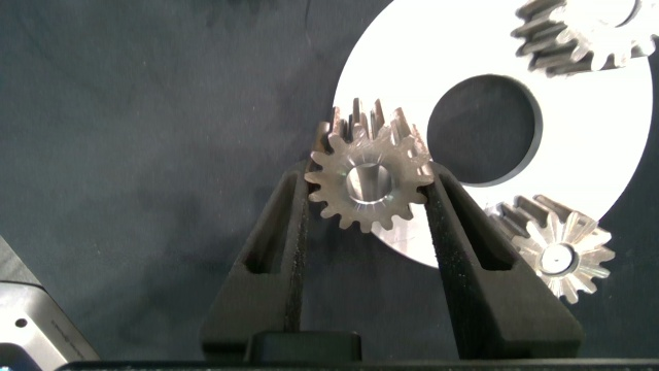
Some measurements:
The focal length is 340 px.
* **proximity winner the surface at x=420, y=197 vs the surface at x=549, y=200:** surface at x=420, y=197
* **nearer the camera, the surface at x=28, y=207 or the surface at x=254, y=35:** surface at x=254, y=35
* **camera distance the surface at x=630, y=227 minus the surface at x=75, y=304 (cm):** -4.1
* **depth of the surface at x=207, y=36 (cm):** 15.4
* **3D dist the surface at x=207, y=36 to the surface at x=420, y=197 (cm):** 12.2
